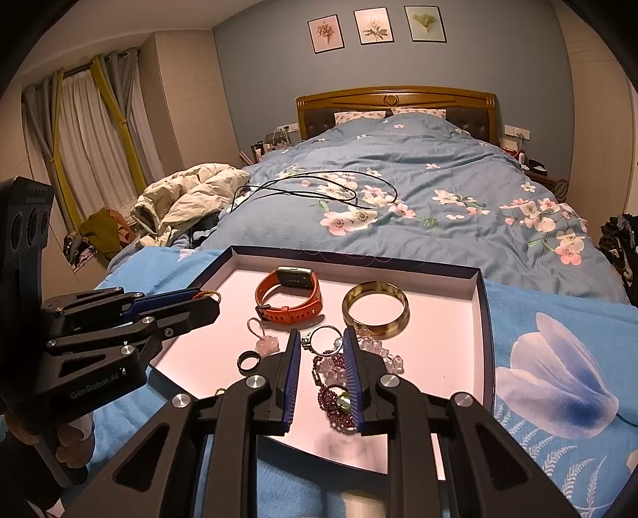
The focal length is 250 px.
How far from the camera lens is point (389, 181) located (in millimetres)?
783

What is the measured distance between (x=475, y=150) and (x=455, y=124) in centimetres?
79.3

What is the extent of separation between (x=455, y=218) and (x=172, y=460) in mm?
659

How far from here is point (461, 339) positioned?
0.179 m

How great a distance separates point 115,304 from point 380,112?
2.113 m

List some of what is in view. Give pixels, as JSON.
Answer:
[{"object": "silver ring", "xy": [325, 339]}]

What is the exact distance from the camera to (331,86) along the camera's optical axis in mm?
1747

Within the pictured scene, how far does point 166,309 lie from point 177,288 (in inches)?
8.48

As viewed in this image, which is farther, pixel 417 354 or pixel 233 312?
pixel 233 312

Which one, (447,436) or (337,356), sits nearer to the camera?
(447,436)

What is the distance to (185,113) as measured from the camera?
5.832 feet

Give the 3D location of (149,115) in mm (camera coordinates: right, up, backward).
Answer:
(-1799, 1694, -1684)

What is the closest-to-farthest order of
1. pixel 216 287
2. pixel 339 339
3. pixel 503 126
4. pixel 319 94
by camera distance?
pixel 339 339
pixel 216 287
pixel 503 126
pixel 319 94

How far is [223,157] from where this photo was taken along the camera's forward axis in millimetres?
2412

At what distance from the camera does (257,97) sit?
6.736 ft

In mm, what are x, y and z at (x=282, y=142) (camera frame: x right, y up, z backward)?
(-397, 1390, -2253)

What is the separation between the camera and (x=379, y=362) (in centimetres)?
9.5

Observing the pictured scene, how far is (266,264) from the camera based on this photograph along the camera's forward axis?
294mm
